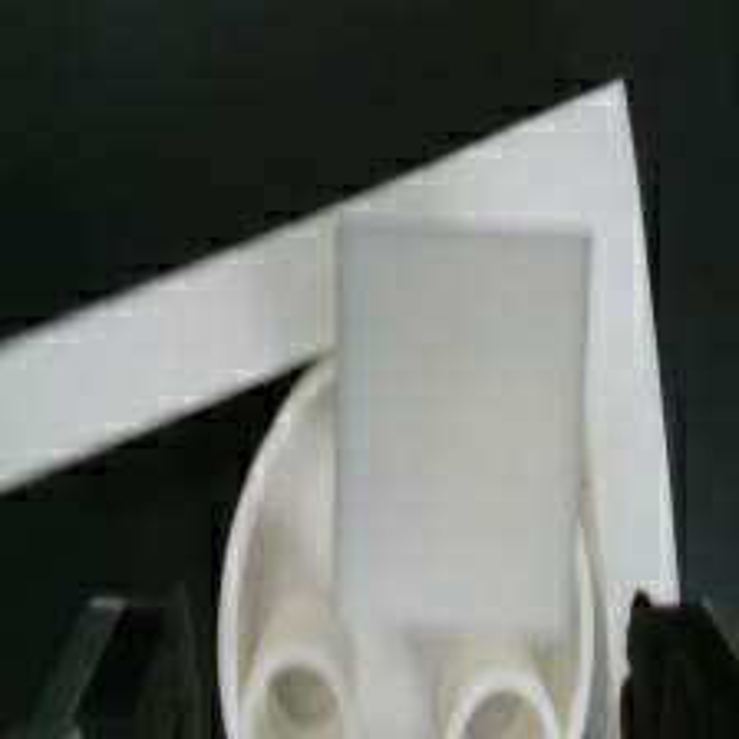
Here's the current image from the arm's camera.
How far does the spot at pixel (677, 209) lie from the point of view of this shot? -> 16 centimeters
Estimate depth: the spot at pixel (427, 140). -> 16 centimeters
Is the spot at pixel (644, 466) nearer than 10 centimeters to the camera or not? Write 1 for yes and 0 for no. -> 0
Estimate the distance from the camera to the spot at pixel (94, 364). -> 13 centimeters
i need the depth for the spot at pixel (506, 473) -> 8 centimeters
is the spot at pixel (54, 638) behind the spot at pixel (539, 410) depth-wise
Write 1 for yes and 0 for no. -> 1
